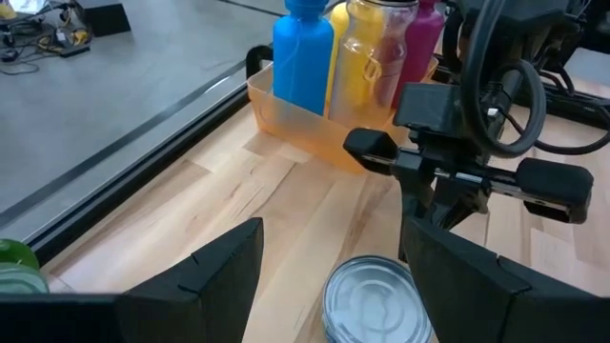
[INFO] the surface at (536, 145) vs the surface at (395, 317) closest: the surface at (395, 317)
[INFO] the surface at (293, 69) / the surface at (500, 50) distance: 23 centimetres
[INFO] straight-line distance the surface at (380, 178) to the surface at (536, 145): 21 centimetres
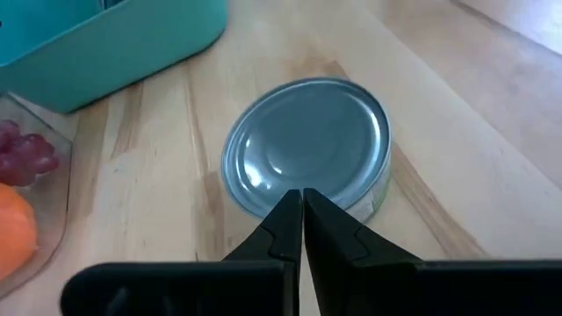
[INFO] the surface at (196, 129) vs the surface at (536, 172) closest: the surface at (536, 172)
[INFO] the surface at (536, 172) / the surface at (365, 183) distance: 8 centimetres
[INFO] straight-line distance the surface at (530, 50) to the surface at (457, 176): 9 centimetres
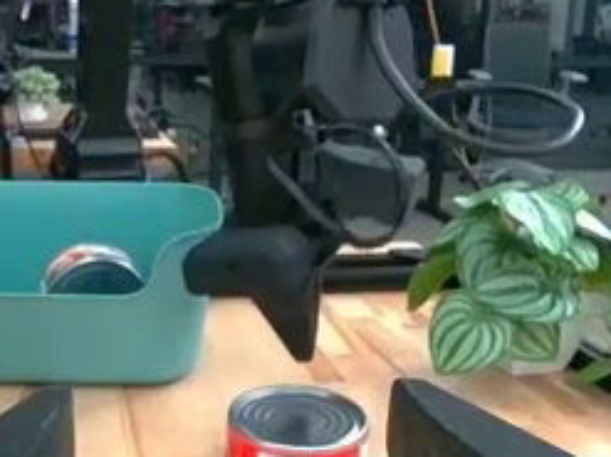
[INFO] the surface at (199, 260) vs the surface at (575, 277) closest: the surface at (199, 260)
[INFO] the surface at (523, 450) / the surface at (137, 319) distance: 48 centimetres
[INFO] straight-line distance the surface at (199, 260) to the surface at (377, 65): 13 centimetres
